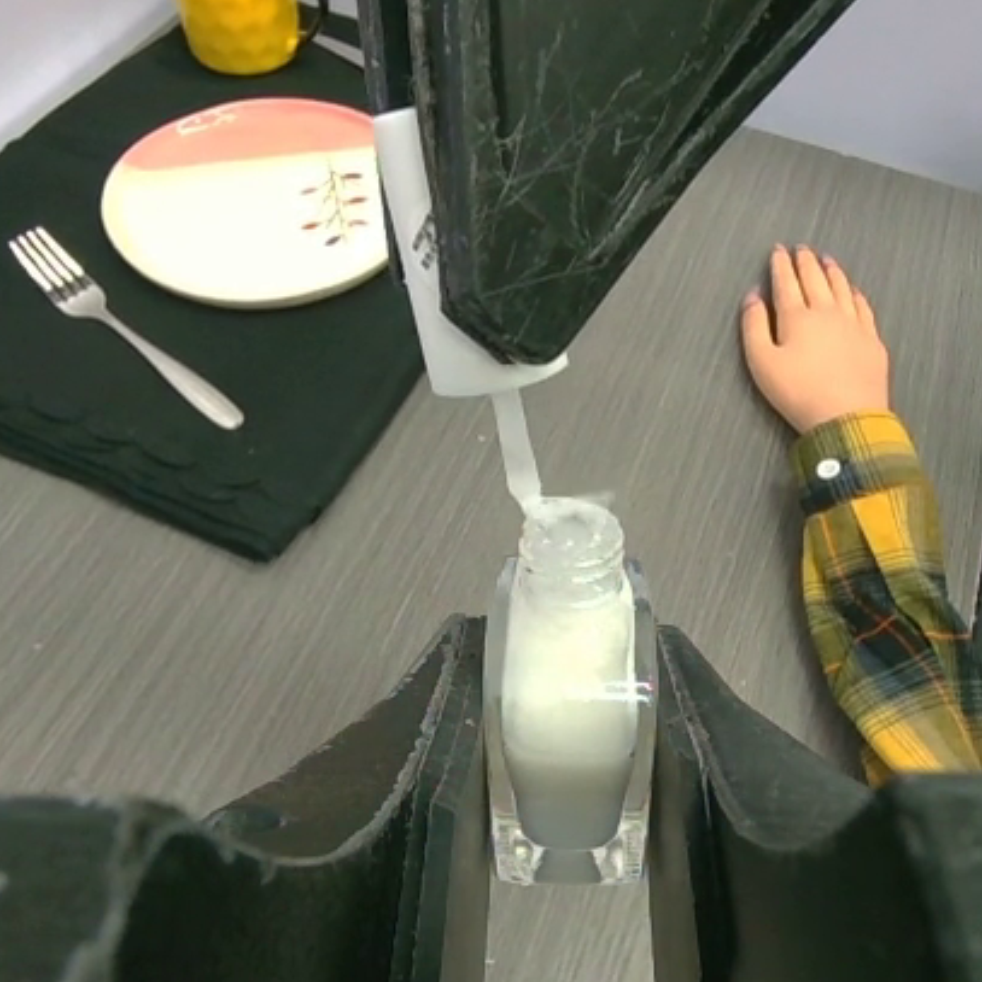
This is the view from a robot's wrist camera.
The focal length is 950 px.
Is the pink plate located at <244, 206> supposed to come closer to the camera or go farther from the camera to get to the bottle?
closer
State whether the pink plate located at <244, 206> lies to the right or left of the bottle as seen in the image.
left
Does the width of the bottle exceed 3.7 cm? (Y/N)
N
